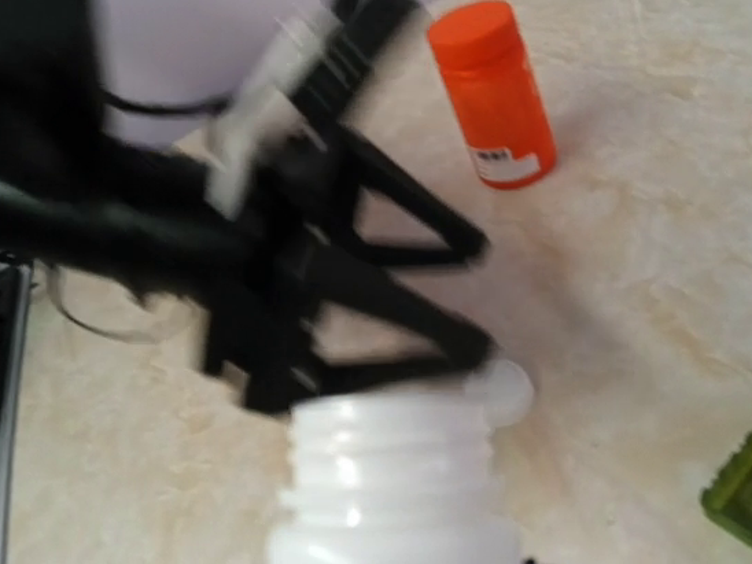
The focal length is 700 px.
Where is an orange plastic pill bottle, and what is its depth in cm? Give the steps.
Location: (493, 94)
Endpoints: (464, 6), (524, 185)
Size in pixels = √((524 - 464)² + (185 - 6)²) = 189 px
True size ≈ 11.4 cm
Depth = focal length · true size / size in pixels = 700 · 11.4 / 189 = 42.2 cm
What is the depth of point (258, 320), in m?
0.229
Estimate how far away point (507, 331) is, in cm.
35.0
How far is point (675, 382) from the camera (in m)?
0.290
